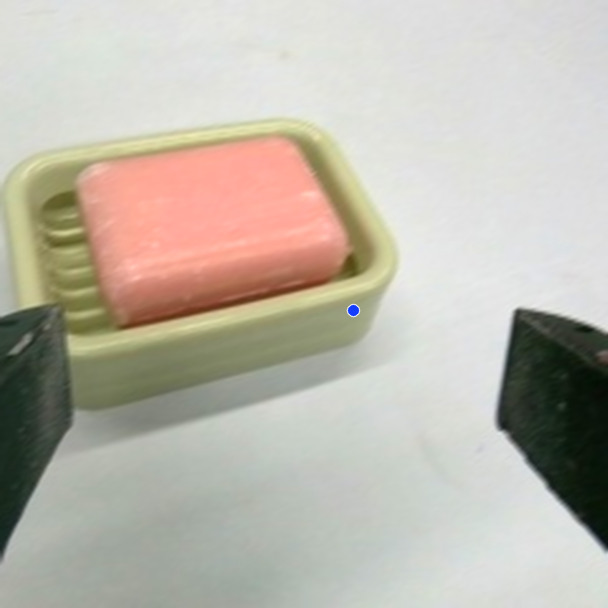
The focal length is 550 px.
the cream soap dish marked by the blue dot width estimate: 0.121 m.
